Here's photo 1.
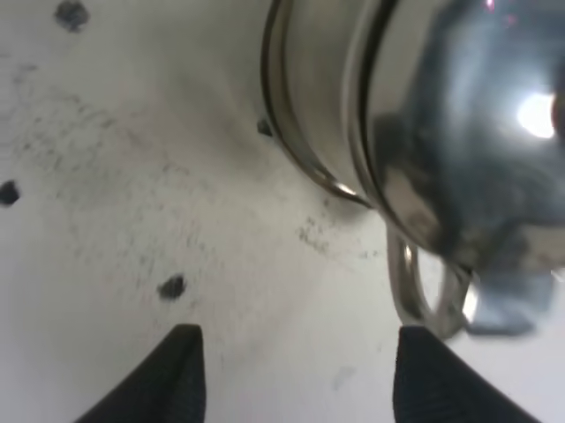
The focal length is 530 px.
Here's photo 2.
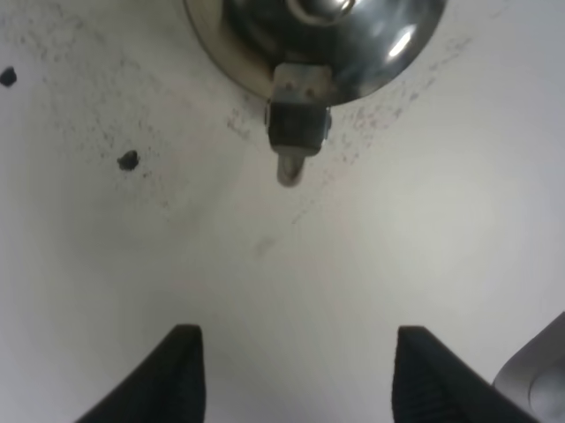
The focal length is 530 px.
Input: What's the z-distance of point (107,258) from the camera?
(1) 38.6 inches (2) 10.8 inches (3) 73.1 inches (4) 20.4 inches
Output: 2
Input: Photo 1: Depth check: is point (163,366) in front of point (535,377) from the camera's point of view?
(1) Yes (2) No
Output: 1
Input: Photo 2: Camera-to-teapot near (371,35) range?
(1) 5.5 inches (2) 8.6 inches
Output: 1
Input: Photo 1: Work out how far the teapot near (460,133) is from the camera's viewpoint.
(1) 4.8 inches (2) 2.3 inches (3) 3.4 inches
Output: 3
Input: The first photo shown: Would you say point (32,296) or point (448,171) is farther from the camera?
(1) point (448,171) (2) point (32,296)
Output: 2
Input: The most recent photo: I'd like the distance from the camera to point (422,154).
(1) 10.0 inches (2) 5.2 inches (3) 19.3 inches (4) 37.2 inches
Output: 1
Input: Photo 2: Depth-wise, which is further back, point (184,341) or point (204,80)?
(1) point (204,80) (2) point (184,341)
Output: 1
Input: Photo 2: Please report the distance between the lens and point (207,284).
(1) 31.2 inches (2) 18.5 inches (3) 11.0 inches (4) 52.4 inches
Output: 3
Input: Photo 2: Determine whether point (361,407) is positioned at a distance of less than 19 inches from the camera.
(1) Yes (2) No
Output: 1
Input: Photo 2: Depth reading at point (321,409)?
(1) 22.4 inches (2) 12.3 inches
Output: 2
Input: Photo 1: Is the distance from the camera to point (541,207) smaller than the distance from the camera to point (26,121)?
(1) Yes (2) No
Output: 1
